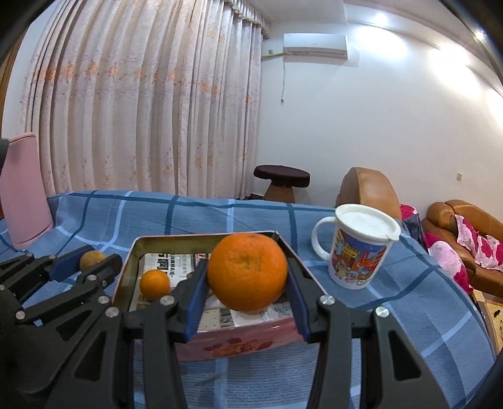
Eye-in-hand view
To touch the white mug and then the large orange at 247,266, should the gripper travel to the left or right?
left
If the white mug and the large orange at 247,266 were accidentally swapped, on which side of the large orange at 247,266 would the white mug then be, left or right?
left
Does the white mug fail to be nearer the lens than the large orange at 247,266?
yes
